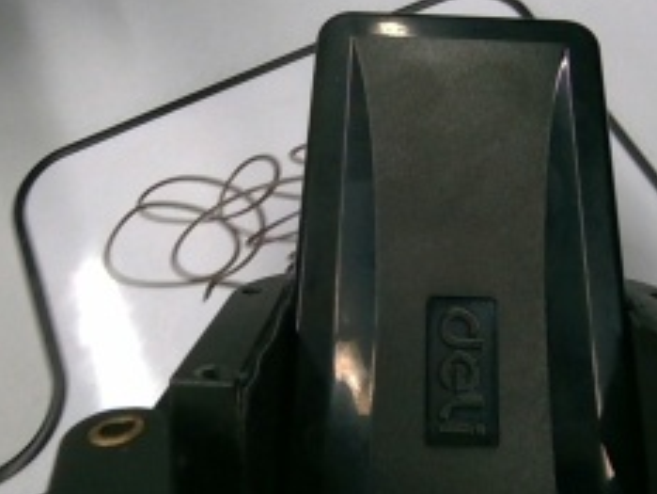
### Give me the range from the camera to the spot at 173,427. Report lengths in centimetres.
6 cm

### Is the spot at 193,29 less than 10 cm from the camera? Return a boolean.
False

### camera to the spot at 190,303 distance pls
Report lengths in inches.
6 in

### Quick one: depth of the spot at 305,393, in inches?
3 in

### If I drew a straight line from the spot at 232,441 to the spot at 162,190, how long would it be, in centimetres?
13 cm

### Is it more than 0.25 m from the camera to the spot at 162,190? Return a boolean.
False

